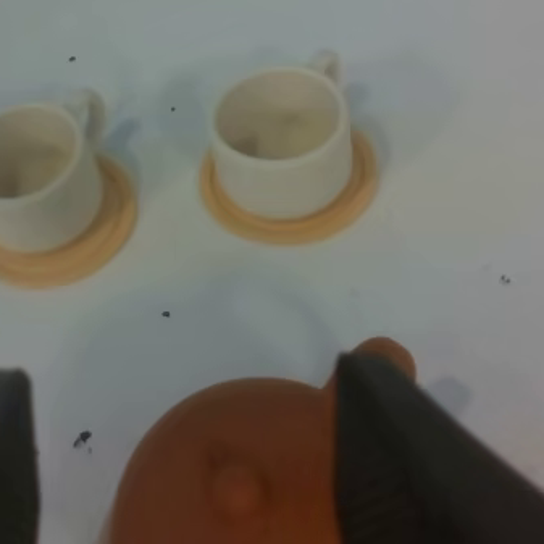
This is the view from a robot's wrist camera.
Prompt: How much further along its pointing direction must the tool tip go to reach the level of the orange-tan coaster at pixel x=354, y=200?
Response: ~0.253 m

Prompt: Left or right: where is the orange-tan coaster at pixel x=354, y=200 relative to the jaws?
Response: right

